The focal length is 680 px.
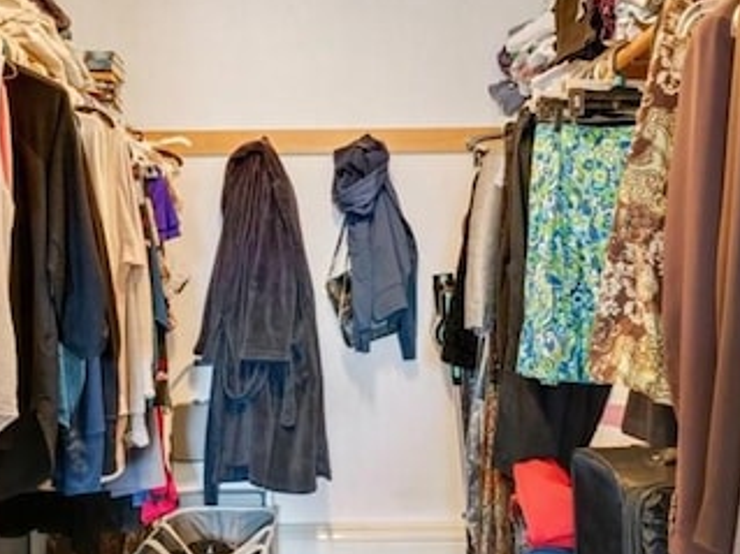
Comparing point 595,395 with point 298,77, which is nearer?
point 595,395

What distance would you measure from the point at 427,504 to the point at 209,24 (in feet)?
6.74

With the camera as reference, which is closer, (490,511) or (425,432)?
(490,511)

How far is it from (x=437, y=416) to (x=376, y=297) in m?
0.56

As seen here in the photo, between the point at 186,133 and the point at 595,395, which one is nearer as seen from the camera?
the point at 595,395

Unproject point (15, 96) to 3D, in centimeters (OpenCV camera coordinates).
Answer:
(-67, -34, 125)

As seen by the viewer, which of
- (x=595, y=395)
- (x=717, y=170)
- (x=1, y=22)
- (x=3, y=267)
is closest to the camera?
(x=717, y=170)

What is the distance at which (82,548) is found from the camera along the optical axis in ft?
5.60

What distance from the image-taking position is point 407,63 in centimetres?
264

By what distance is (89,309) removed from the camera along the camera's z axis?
4.09 ft

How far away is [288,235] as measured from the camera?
97.0 inches

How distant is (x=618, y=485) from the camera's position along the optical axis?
1.20 metres

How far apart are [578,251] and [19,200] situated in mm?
1162

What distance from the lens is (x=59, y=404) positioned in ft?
3.79

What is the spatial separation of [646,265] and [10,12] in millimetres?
1457

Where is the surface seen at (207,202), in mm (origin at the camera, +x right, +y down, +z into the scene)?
(-635, -286, 2594)

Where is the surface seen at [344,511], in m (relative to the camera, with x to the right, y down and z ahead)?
(-0.11, 0.92, 2.66)

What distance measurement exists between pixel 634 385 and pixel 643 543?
287 millimetres

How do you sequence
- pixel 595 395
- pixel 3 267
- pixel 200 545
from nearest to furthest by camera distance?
1. pixel 3 267
2. pixel 595 395
3. pixel 200 545

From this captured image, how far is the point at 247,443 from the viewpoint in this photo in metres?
2.37

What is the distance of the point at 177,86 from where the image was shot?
102 inches

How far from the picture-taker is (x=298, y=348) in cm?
240
